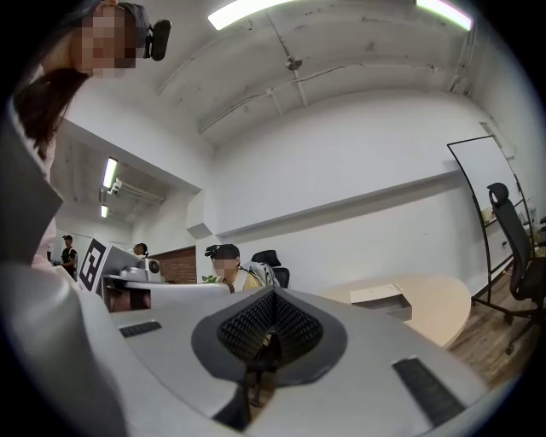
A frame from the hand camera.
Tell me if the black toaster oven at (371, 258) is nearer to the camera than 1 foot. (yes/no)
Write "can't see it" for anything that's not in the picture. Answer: can't see it
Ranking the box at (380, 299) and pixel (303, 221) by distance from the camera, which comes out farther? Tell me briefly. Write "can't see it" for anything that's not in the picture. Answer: Pixel (303, 221) sits farther back.
